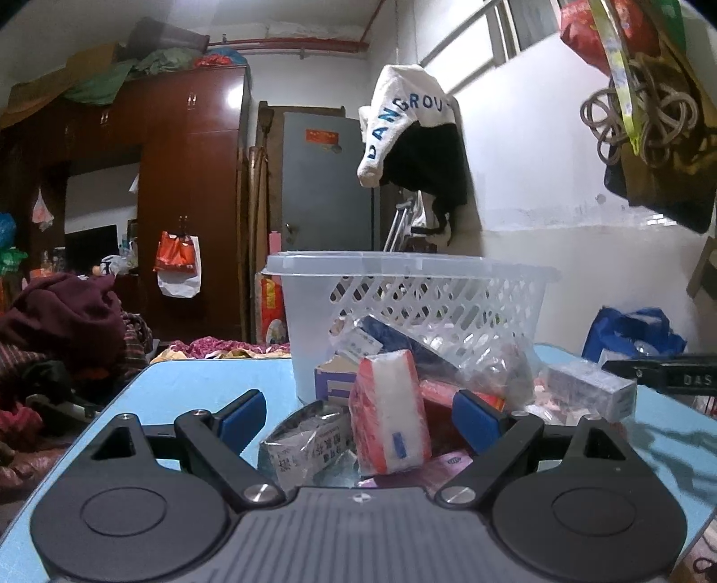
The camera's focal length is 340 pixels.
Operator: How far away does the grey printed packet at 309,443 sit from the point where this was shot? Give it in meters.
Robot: 0.173 meters
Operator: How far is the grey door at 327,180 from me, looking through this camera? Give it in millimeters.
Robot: 2599 millimeters
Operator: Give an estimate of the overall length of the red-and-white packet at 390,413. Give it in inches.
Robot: 2.1 inches
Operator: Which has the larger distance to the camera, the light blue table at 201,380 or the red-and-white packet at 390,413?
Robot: the light blue table
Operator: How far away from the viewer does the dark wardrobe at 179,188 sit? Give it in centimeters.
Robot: 202.9 centimeters
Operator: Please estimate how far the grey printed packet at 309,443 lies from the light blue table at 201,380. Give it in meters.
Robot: 0.210 meters
